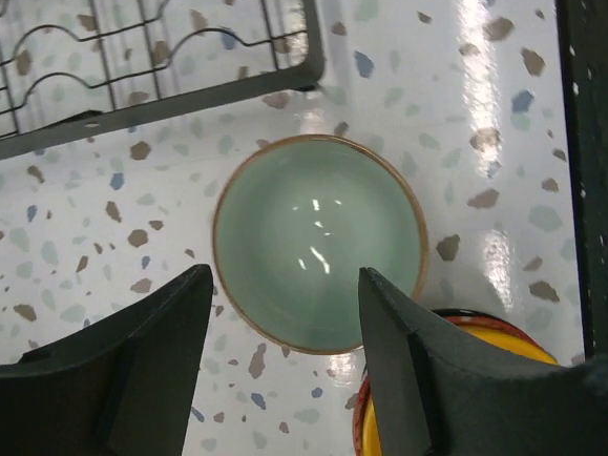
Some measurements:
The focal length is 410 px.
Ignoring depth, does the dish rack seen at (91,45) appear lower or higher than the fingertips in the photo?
Higher

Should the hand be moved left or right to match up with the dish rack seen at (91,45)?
Left

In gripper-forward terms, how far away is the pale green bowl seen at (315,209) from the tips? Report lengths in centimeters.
8.7 cm

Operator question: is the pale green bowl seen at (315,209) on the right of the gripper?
Yes

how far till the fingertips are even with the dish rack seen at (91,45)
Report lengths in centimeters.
23.5 cm

